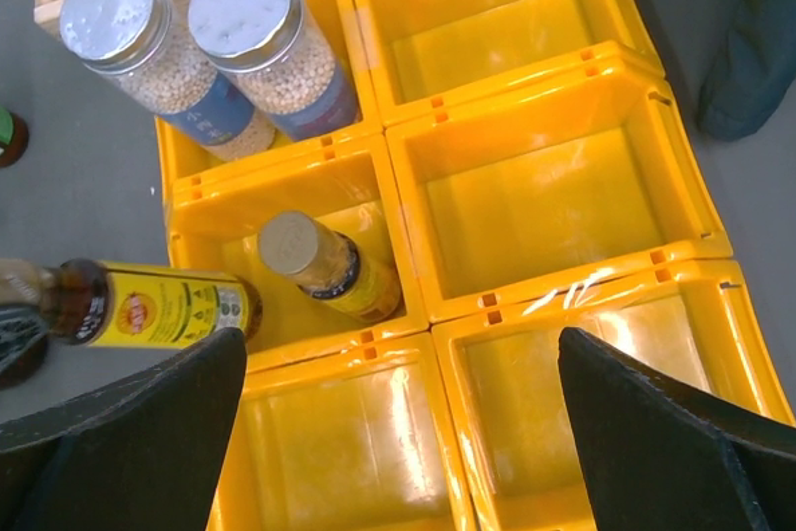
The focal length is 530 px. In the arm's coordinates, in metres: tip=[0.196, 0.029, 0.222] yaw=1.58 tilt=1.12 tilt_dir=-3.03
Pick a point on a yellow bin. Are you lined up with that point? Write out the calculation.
Yellow bin: pixel (684, 317)
Spot straight below the gripper: (455, 365)
Offset right in the image ~ 0.137 m
Offset up in the image ~ 0.033 m
Image right, in the arm's axes = (cos(yaw), sin(yaw)) = (cos(1.58), sin(1.58)) = (-0.009, 1.000)
Image up, in the arm's axes = (-sin(yaw), cos(yaw)) = (-1.000, -0.009)
Move = offset right * image right + offset up * image up = 0.137 * (-0.009, 1.000) + 0.033 * (-1.000, -0.009) = (-0.034, 0.137) m
Target = tip + move = (0.196, 0.029) + (-0.034, 0.137) = (0.162, 0.166) m
Distance to move = sqrt((-0.034)**2 + 0.137**2) = 0.141 m
Lined up (within 0.02 m)? 0.141 >= 0.02, so no
